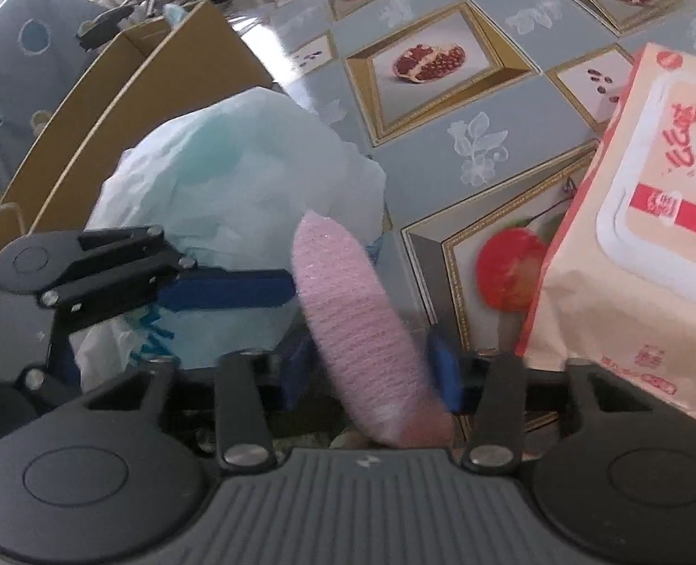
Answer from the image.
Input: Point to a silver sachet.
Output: I don't see any silver sachet in this image.
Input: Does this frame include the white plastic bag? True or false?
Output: true
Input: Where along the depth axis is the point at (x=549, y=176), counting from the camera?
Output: 8.0 inches
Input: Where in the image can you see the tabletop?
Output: (x=480, y=119)
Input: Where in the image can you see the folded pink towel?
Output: (x=357, y=320)
